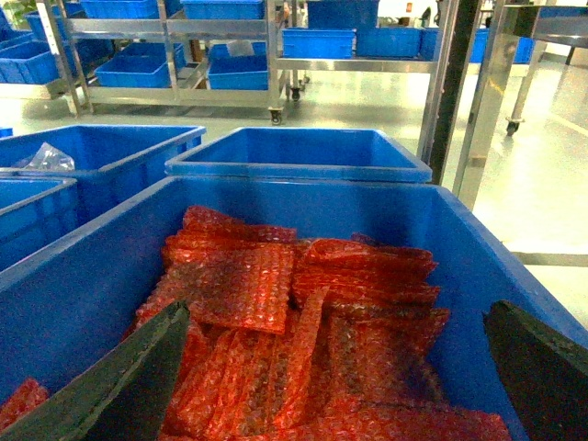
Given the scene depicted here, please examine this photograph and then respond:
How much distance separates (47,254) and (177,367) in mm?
230

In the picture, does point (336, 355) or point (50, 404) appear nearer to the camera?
point (50, 404)

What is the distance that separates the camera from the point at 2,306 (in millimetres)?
223

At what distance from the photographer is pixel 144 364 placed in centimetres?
7.6

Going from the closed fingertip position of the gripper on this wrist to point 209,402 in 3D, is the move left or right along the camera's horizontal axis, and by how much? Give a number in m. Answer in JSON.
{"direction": "left", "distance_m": 0.070}

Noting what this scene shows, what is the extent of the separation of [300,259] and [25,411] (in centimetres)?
26.6

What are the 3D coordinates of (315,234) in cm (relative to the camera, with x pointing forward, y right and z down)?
(49.3, 2.0, 1.0)

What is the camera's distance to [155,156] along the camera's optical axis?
67.4 centimetres

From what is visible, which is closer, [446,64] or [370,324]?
[370,324]

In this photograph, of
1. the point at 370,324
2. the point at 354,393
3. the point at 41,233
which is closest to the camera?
the point at 354,393

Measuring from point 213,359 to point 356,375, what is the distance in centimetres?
11.4

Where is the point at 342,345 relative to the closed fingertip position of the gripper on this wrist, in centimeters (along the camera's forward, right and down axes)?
(23.0, 2.8, 8.4)

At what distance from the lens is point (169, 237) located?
42.8 centimetres

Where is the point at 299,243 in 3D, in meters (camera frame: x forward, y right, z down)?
(0.446, -0.001, 0.020)

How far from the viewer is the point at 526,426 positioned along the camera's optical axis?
0.085 meters

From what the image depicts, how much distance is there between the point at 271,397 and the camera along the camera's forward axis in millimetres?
261

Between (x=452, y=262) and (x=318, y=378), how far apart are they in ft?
0.571

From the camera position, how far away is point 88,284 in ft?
0.983

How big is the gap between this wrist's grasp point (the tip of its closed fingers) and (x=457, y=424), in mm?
178

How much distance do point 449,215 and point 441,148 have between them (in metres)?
0.383

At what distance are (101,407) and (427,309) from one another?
1.139ft

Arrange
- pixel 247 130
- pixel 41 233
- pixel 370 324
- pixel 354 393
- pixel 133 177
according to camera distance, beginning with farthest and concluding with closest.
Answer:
1. pixel 247 130
2. pixel 133 177
3. pixel 41 233
4. pixel 370 324
5. pixel 354 393

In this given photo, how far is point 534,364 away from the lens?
0.267 feet

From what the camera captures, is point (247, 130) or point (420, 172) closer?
point (420, 172)

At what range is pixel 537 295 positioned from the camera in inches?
9.15

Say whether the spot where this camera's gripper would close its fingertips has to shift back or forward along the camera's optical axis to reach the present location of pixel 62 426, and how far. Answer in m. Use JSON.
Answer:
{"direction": "back", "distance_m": 0.042}

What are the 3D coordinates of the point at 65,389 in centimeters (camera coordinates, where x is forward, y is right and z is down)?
(6.7, -4.3, 3.0)
